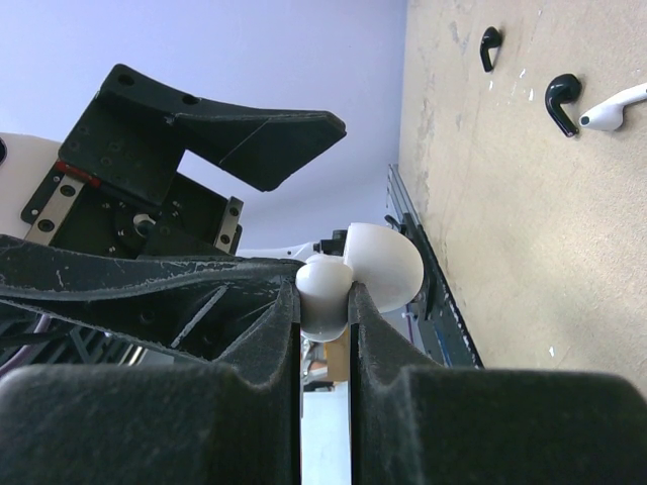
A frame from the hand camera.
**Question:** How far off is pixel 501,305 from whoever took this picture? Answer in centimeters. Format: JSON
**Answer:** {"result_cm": 31.7}

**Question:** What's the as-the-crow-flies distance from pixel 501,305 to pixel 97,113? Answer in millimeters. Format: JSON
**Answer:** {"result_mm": 304}

